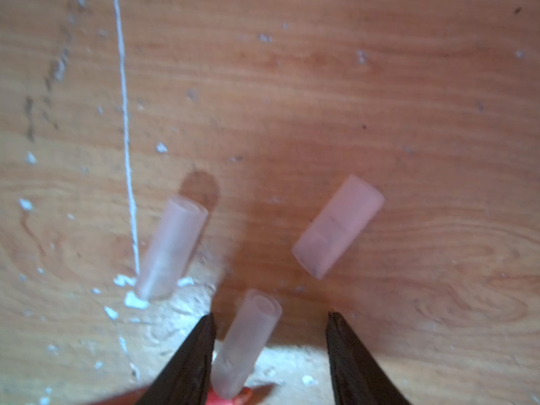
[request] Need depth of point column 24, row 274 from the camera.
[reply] Approx. 10.1 centimeters.
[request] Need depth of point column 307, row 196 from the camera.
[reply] Approx. 9.2 centimeters.
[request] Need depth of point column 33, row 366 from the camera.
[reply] Approx. 10.7 centimeters.
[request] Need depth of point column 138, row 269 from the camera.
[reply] Approx. 9.9 centimeters.
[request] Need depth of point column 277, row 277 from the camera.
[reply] Approx. 9.7 centimeters.
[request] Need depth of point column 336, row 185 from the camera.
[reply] Approx. 9.0 centimeters.
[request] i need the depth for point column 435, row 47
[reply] Approx. 8.2 centimeters.
